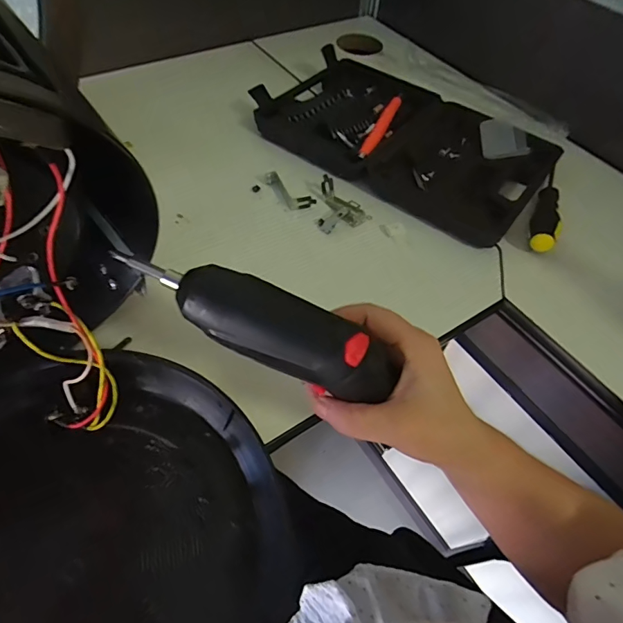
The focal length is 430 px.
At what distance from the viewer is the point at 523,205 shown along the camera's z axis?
475mm

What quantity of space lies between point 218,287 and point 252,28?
83.6cm

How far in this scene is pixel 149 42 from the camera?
0.847 metres

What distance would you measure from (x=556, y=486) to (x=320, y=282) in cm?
26.2

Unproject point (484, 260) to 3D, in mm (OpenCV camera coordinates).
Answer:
(181, -53, 451)

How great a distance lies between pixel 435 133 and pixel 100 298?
455 millimetres

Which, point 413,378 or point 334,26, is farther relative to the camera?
point 334,26

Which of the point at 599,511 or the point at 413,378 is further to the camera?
the point at 599,511

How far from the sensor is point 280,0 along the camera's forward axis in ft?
2.681

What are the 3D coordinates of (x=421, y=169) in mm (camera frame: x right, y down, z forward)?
(134, -173, 523)

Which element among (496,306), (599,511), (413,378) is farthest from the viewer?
(496,306)

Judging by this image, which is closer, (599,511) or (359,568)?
(599,511)

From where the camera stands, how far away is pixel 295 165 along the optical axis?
520 mm

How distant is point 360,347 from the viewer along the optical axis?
0.695ft

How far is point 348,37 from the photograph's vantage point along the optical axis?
73.2 centimetres

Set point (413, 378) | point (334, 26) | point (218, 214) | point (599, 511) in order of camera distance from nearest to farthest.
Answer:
1. point (413, 378)
2. point (599, 511)
3. point (218, 214)
4. point (334, 26)

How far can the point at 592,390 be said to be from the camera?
14.96 inches

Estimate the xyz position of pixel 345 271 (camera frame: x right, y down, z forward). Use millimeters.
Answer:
(35, -42, 443)

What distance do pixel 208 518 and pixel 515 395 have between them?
1.287 feet

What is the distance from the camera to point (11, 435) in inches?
11.51

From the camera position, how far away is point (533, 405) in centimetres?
50.0

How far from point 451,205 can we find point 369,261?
13.4cm

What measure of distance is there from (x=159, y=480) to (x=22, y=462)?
0.092 meters
